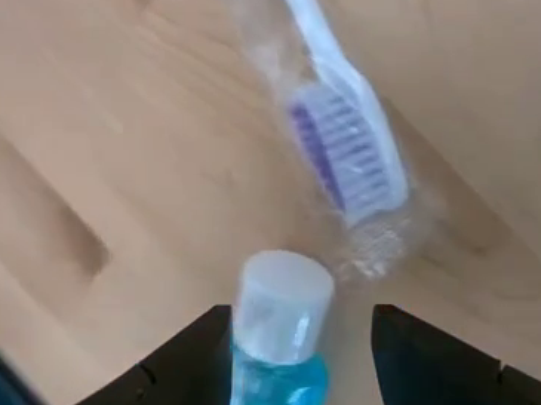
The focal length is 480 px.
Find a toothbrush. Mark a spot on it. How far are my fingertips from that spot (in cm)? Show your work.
Where the fingertips would meet: pixel (302, 323), depth ≈ 10.9 cm
Toothbrush: pixel (334, 107), depth ≈ 11.6 cm
Ahead = object depth − fingertip depth = 11.6 − 10.9 = 0.7 cm
Right of the fingertips ≈ 0.8 cm
Down from the fingertips ≈ -5.1 cm
Distance = √(ahead² + right² + down²) = √(0.7² + 0.8² + (-5.1)²) = 5.2 cm
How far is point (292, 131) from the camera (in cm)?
12.8
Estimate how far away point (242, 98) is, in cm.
13.1
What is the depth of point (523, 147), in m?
0.106
